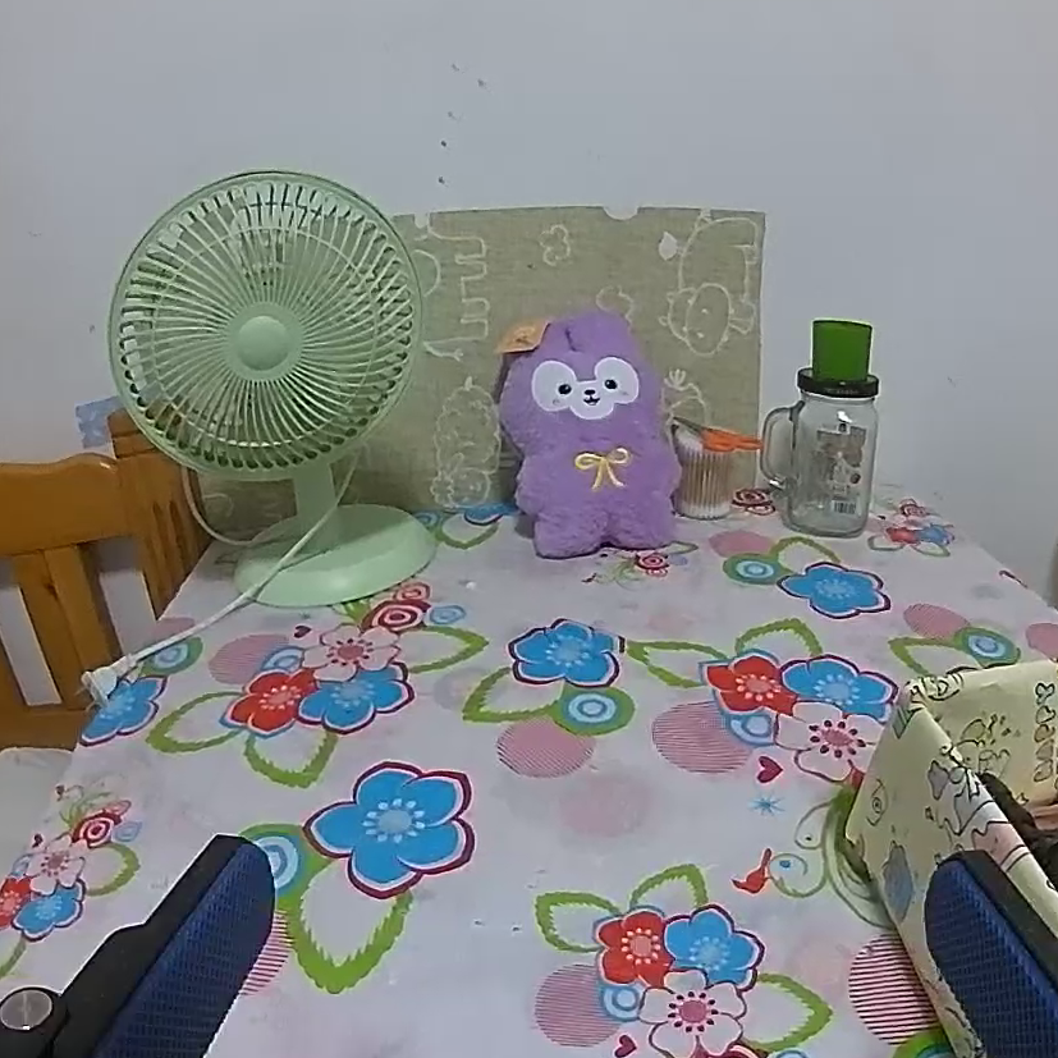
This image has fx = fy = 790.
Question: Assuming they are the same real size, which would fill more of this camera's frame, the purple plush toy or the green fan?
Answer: the green fan

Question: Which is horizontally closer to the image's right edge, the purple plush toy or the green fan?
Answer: the purple plush toy

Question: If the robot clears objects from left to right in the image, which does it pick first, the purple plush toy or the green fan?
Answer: the green fan

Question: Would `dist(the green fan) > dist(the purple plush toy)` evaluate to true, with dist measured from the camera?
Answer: no

